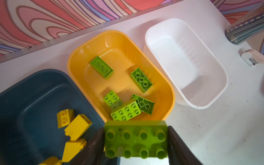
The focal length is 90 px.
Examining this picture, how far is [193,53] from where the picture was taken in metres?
0.31

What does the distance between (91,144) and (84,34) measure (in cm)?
34.5

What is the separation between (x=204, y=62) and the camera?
0.29 metres

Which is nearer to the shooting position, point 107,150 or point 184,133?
point 107,150

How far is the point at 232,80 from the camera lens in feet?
1.10

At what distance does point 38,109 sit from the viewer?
0.728ft

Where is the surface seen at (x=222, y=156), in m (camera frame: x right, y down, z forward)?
(0.253, 0.198, 0.259)

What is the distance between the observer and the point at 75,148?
188 mm

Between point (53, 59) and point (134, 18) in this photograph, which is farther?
point (134, 18)

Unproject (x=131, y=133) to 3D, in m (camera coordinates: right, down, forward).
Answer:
(-0.001, 0.045, 0.086)

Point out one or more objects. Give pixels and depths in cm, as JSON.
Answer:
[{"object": "white tub", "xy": [185, 57], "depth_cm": 32.9}, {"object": "dark teal tub", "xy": [42, 79], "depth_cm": 19.9}, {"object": "lime green brick", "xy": [135, 132], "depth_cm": 8.5}, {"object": "yellow-orange tub", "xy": [80, 57], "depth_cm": 23.0}]

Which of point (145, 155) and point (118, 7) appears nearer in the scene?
point (145, 155)

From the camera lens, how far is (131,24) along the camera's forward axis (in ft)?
1.12

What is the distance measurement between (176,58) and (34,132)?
435 millimetres

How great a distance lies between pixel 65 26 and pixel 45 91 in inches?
7.74

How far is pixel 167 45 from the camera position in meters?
0.33

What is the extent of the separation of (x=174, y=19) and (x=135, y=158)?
0.39 meters

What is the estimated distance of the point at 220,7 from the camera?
484 mm
